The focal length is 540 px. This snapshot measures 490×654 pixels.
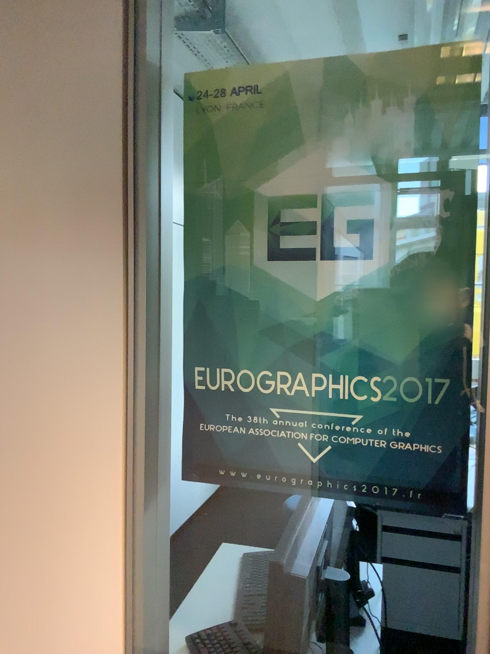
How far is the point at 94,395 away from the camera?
2.49 feet

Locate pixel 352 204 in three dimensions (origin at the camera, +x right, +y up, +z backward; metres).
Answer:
(0.15, 0.16, -0.74)

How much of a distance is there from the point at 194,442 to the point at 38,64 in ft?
1.93

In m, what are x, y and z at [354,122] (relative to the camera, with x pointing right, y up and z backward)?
(0.15, 0.27, -0.75)

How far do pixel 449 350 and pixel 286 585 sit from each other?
0.58 m

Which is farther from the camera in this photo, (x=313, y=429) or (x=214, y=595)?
(x=214, y=595)

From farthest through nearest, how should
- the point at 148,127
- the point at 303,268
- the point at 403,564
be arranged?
the point at 403,564 → the point at 303,268 → the point at 148,127

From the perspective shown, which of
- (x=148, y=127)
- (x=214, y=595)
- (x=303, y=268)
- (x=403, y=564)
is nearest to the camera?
(x=148, y=127)

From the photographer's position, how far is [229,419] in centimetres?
81

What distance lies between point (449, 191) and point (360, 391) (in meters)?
0.29

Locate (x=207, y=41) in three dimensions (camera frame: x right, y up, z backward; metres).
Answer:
(-0.09, 0.68, -1.33)

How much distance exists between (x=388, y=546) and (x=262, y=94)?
3.69 feet

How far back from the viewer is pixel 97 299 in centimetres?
75

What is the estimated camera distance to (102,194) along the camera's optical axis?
740 millimetres

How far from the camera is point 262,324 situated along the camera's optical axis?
79 centimetres

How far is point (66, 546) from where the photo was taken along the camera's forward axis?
2.55ft

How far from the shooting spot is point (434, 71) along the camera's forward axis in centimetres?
71

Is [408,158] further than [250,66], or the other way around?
[250,66]

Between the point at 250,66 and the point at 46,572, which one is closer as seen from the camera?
the point at 46,572

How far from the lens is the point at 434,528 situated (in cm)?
131

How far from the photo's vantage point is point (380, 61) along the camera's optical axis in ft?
2.41

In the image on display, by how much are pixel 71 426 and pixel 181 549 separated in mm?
1522

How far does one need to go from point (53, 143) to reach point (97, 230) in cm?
14
